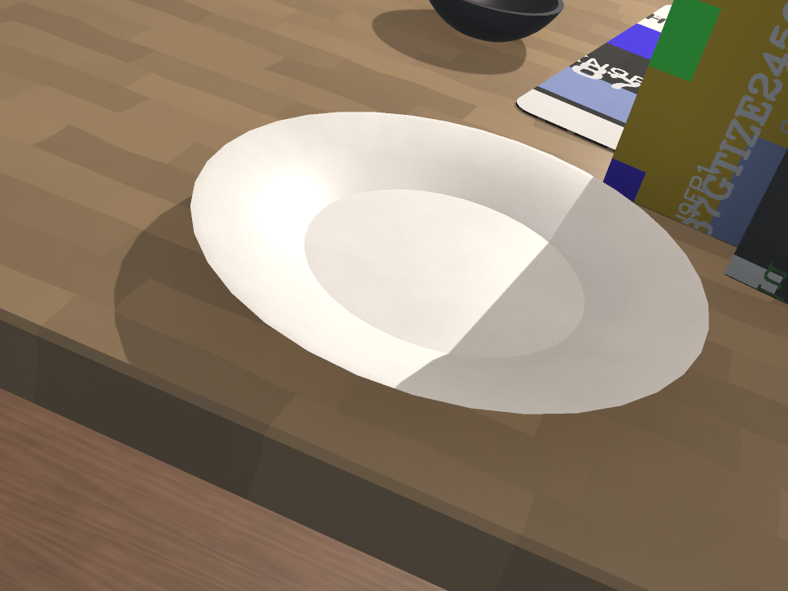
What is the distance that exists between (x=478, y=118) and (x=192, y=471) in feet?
0.747

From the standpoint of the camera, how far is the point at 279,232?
0.960 feet

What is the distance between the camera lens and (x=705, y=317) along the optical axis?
290 mm

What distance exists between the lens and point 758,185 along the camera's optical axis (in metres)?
0.352

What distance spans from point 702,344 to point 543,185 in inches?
3.86

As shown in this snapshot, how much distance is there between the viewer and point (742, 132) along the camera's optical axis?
13.65 inches

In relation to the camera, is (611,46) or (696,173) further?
(611,46)

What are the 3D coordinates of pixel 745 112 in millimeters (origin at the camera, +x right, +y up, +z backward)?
(129, 67, -343)

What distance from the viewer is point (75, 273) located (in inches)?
10.53

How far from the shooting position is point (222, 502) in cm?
100.9

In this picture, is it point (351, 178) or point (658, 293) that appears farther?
point (351, 178)

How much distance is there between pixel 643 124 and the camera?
0.363m

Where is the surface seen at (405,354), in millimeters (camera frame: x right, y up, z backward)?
(3, -16, -253)

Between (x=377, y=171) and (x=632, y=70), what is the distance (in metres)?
0.233

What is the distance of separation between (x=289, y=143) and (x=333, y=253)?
0.054 metres

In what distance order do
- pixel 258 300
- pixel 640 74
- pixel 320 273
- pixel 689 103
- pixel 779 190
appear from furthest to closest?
1. pixel 640 74
2. pixel 689 103
3. pixel 779 190
4. pixel 320 273
5. pixel 258 300

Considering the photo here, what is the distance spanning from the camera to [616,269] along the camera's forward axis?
316 mm
